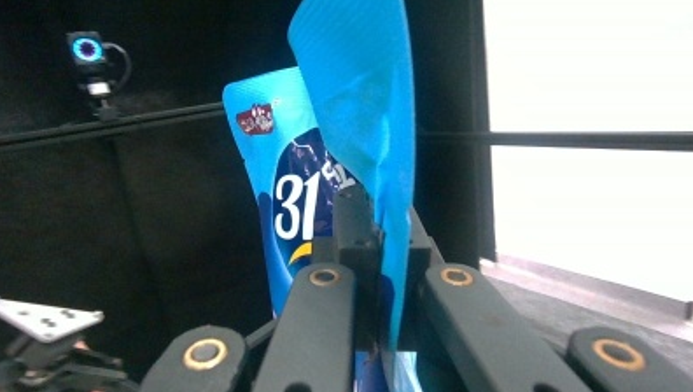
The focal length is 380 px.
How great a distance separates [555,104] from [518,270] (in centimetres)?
85.3

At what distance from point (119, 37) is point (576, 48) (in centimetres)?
154.3

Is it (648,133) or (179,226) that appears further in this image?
(179,226)

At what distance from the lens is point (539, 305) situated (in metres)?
1.653

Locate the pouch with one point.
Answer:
(350, 142)

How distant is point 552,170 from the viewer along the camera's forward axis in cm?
167.0

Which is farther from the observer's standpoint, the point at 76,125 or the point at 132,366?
the point at 132,366

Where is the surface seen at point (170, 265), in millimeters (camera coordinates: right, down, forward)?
(-588, 231, 1245)

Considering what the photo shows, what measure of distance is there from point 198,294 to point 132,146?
55.1cm

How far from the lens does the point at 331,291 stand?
0.229 feet

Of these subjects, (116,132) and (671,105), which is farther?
(671,105)

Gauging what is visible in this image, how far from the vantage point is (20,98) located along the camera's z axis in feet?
3.143

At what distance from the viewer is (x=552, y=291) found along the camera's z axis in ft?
5.702

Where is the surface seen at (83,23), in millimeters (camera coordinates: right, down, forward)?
(-724, -474, 1010)

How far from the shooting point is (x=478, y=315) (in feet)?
0.205

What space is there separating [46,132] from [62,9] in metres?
0.330

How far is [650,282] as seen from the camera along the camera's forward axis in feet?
4.991

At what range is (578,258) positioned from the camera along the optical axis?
170.4 cm
